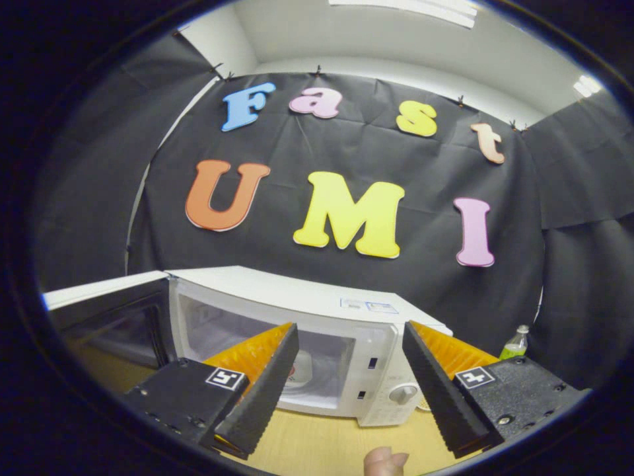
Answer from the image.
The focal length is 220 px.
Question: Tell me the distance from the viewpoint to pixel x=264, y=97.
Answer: 793 millimeters

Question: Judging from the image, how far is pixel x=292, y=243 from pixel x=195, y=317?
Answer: 417 millimeters

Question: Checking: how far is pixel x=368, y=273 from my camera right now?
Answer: 657 millimeters

